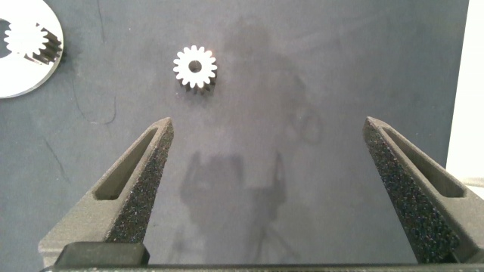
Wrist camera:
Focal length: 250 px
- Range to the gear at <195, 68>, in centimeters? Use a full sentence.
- The gear at <195, 68> is at a depth of 30.1 centimeters.
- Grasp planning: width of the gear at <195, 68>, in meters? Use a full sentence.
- A grasp on the gear at <195, 68> requires a jaw opening of about 0.046 meters.
